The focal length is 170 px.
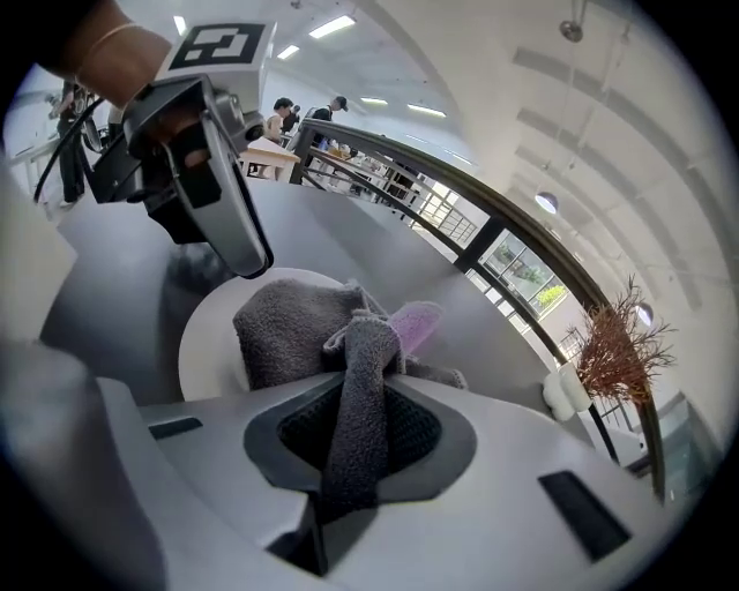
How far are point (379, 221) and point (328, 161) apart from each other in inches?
33.72

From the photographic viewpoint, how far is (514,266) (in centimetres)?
592.6

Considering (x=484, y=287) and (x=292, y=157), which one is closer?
(x=292, y=157)

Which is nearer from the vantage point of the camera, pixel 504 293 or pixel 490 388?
pixel 490 388

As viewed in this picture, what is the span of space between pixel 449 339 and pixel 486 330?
143mm

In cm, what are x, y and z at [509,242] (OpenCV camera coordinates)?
(596.2, -192.4, 584.5)

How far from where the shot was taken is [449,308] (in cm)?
28.5

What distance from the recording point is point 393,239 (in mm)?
400

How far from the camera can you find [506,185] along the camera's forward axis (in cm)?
459.8

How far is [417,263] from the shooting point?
36.3 centimetres

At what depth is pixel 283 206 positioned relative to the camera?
289 millimetres

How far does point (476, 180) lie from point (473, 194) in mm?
51

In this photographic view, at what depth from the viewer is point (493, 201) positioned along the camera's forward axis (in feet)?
1.47

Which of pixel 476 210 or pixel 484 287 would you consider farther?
pixel 484 287

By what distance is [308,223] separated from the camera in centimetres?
28.1

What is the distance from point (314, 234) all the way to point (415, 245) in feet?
0.94

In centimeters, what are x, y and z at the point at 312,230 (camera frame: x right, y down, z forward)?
(-8.5, -9.7, 27.1)
